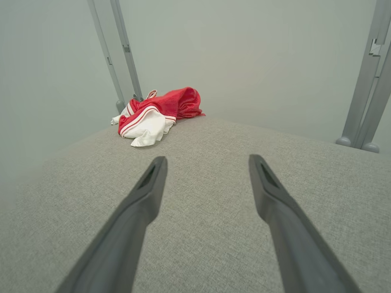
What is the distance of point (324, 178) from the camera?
261mm

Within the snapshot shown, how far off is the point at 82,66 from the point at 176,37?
44.6 cm

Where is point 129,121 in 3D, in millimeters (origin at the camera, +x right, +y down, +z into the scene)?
(-142, -55, 448)

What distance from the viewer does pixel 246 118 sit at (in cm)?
76.8

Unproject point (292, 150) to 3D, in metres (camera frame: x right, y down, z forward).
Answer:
(0.160, 0.007, 0.329)

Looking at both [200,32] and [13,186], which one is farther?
[200,32]

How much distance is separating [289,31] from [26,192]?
2.287 ft

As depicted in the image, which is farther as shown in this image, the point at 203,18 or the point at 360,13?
the point at 203,18

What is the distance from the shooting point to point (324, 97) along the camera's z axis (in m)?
0.563

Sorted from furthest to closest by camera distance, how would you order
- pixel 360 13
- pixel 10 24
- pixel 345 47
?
1. pixel 10 24
2. pixel 345 47
3. pixel 360 13

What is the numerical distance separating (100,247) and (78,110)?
1035 mm

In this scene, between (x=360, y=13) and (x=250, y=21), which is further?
(x=250, y=21)

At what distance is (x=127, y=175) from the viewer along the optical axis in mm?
321

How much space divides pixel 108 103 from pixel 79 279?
110.5 centimetres

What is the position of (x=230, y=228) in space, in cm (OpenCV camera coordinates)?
(3.7, 8.8, 21.5)

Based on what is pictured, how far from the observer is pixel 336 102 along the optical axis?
0.551 metres

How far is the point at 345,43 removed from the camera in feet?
1.569

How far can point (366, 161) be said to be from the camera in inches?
11.31

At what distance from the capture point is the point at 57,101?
865mm

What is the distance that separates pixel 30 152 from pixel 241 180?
3.065ft

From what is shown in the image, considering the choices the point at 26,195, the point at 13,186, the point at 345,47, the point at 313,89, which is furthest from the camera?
the point at 313,89

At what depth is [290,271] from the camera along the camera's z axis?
0.198 feet

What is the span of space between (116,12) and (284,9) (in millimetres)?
765
